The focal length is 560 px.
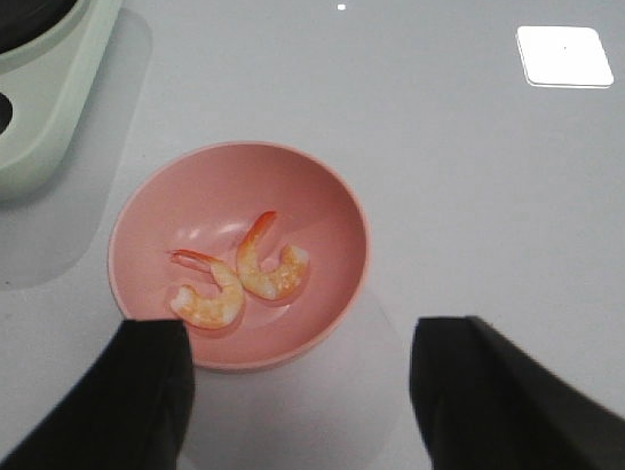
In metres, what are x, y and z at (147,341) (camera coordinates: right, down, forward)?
(-0.034, 0.021, 0.114)

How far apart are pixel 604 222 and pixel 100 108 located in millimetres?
364

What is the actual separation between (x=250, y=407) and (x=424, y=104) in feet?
0.839

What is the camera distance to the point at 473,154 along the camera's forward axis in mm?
407

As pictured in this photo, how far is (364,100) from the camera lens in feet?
1.419

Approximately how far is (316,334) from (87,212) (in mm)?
185

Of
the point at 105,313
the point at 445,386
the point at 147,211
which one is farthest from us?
the point at 105,313

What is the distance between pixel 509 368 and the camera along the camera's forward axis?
9.6cm

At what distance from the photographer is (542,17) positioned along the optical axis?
48.7 cm

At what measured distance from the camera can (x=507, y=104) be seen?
0.433m

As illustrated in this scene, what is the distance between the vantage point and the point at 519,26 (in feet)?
1.574

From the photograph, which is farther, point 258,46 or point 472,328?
point 258,46

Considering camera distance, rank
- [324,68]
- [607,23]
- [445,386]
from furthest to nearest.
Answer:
[607,23] > [324,68] > [445,386]

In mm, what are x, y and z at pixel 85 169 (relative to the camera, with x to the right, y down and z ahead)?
(-160, -46, 389)

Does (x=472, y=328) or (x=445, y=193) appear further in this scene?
(x=445, y=193)

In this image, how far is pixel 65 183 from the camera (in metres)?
0.383

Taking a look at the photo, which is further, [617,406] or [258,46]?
[258,46]

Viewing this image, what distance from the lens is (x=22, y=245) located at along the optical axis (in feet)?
1.175

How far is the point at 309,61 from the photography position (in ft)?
1.485

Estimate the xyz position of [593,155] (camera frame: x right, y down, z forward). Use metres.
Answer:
(0.199, -0.057, 0.409)

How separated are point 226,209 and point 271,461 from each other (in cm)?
14.7

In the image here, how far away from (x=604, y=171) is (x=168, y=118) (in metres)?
0.314
